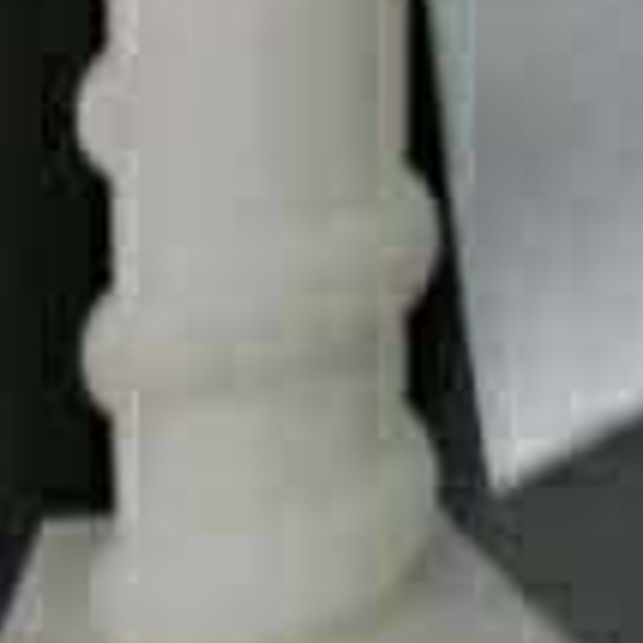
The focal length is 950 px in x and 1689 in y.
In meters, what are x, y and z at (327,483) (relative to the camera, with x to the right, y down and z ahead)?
(0.000, 0.007, 0.068)

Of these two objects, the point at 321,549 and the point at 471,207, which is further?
the point at 471,207

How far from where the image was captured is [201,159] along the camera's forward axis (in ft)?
0.22

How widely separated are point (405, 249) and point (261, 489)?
0.01 metres

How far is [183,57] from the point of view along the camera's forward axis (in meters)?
0.07

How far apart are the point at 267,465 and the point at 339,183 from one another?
0.041 feet

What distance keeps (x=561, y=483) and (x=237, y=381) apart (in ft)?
0.16

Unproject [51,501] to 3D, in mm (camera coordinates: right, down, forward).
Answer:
(-27, 10, 93)

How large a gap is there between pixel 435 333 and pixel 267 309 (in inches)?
1.40

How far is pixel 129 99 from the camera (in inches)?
2.70

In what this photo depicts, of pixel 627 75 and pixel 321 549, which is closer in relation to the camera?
pixel 321 549

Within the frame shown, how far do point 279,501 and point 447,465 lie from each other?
38 mm

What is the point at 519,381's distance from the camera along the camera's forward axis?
10.1 cm

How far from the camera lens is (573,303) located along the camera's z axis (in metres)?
0.10

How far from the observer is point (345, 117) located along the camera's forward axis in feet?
0.23

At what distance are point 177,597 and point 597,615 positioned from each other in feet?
0.19

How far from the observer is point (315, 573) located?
0.07 metres

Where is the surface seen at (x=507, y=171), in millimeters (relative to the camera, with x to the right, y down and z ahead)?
(18, -8, 96)

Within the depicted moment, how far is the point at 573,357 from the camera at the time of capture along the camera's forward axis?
0.332 feet

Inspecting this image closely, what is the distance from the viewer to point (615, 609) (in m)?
0.11
